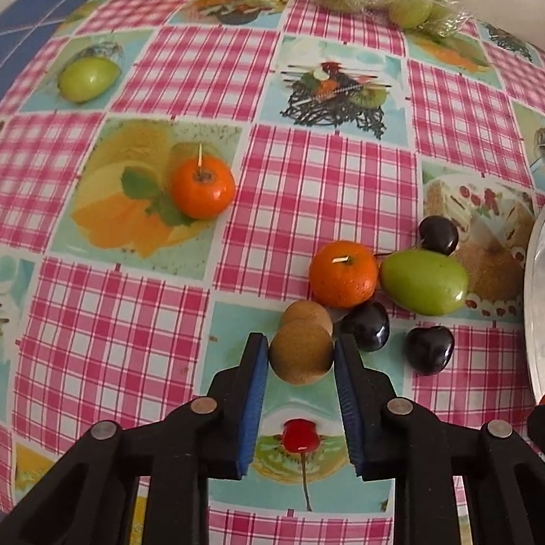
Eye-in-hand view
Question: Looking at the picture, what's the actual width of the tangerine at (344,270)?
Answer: 0.035 metres.

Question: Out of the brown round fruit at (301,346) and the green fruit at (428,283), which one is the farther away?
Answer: The green fruit.

